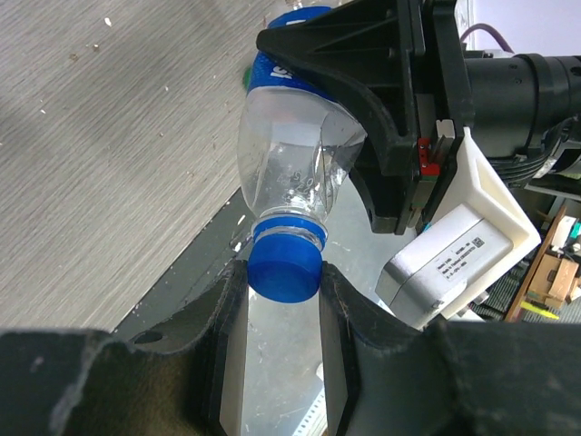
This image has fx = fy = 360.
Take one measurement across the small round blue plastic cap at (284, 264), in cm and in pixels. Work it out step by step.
Real size ≈ 2.7 cm
Opposite edges: (278, 300), (291, 234)
Size in pixels = √((291 - 278)² + (300 - 234)²) = 67 px
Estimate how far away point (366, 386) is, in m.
0.059
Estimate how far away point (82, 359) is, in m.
0.032
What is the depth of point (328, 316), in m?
0.105
